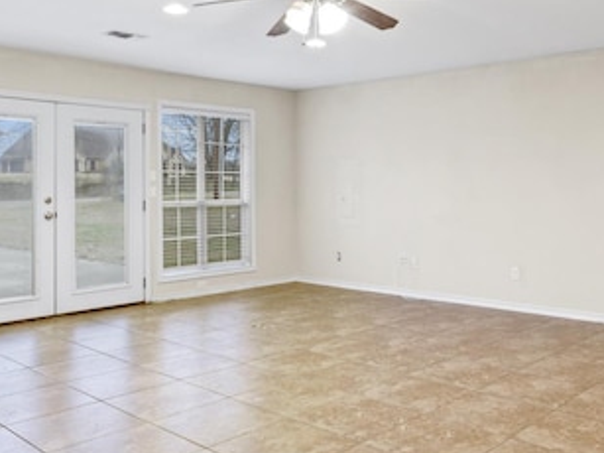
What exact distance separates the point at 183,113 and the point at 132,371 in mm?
3603

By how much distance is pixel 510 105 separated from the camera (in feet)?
20.2

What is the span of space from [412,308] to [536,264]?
1.32m

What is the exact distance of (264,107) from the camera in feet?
26.4

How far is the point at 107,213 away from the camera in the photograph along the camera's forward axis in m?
6.86

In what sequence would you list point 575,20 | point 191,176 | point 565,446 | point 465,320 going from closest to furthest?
point 565,446 < point 575,20 < point 465,320 < point 191,176

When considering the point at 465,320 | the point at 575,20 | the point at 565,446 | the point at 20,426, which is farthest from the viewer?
the point at 465,320

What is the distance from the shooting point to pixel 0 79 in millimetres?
6035

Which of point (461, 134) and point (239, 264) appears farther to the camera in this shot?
point (239, 264)

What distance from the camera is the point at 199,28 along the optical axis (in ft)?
16.8

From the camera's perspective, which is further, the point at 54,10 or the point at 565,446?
the point at 54,10

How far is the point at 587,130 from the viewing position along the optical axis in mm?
5617

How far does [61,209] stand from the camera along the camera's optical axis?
6475 mm

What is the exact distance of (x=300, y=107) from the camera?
8356 mm

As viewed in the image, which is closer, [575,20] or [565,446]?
[565,446]

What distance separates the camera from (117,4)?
4.53 meters

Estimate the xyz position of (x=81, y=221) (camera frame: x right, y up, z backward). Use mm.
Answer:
(-2148, 61, -6662)

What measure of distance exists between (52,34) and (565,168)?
4.64 meters

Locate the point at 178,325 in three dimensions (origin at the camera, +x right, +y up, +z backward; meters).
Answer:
(-1.08, -0.88, -5.96)

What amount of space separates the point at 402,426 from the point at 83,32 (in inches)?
158

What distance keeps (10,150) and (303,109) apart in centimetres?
350

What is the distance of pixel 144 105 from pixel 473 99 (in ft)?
11.4

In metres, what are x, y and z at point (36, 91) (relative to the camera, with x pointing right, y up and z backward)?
(-2.44, 1.26, -6.24)
